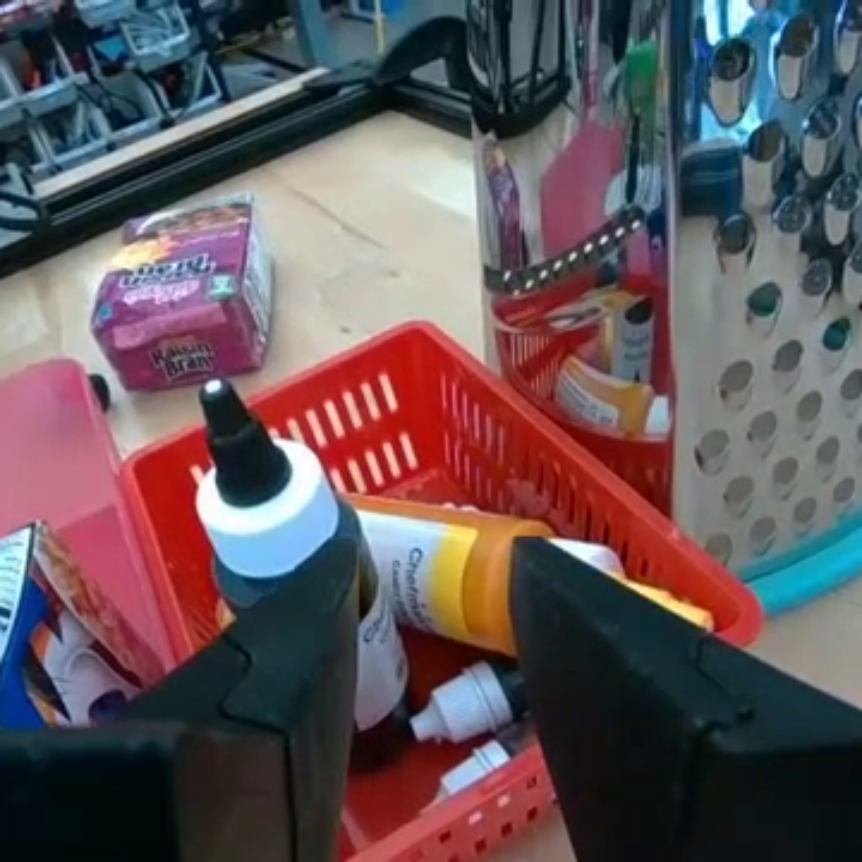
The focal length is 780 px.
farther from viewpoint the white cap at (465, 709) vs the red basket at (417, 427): the red basket
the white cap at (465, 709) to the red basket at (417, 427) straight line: 0.10 m
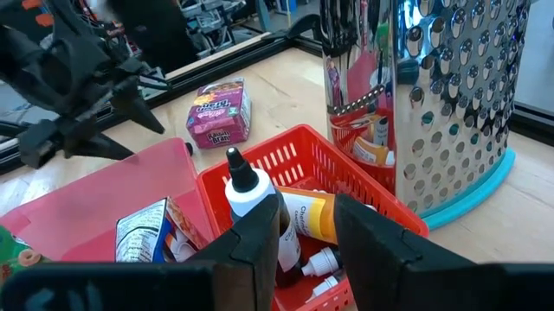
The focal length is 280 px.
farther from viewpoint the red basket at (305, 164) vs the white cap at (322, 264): the red basket
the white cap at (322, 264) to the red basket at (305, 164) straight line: 0.10 m
